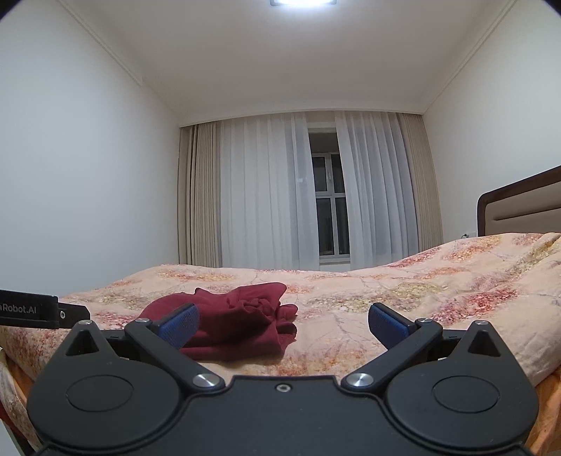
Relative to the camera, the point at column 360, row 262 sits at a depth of 2.95 meters.
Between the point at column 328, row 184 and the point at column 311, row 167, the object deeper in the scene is the point at column 328, row 184.
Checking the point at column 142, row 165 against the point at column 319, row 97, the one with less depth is the point at column 142, row 165.
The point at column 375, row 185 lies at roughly 2.99 meters from the camera.
